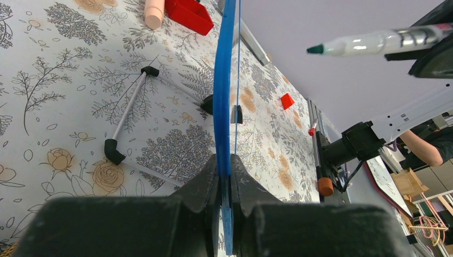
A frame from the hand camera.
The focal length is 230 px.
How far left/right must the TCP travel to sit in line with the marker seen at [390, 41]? right 7.1 cm
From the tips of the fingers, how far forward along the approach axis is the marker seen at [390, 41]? ~0.9 cm
